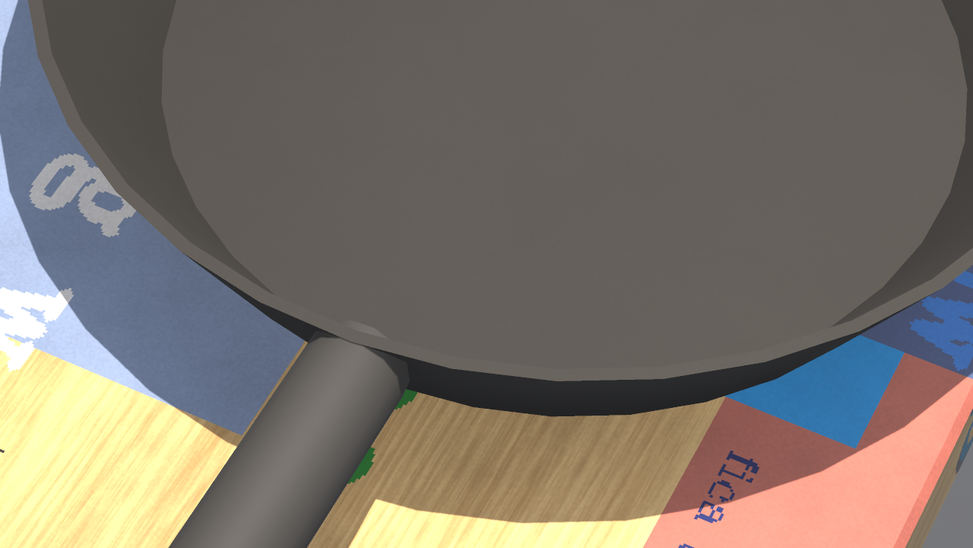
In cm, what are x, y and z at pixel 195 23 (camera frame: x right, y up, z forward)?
(-6.8, 5.8, 71.8)

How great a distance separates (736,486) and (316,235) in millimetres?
110

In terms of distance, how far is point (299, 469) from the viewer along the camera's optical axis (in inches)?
23.02

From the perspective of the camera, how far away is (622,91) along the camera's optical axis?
27.89 inches

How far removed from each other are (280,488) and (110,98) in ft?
0.429

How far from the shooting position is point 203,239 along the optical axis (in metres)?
0.656

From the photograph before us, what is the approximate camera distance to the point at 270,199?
0.686 metres

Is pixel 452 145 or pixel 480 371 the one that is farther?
pixel 452 145

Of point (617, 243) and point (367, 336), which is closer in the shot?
point (367, 336)

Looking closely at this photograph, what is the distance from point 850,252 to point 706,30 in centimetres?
7.2

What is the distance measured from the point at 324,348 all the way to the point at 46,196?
0.358 ft

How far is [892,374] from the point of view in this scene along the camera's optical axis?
0.665m

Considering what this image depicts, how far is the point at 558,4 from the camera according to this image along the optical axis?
72.5 centimetres

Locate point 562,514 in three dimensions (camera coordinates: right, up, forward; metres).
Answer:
(0.016, -0.050, 0.640)

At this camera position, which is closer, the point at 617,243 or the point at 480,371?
the point at 480,371

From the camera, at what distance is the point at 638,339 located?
0.664 m

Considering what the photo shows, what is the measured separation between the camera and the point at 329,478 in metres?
0.590

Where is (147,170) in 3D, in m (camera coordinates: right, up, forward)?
(-0.073, 0.022, 0.667)

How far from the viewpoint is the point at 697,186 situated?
69.1 cm

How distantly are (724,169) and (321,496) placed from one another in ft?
0.499

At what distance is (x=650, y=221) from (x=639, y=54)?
50 mm
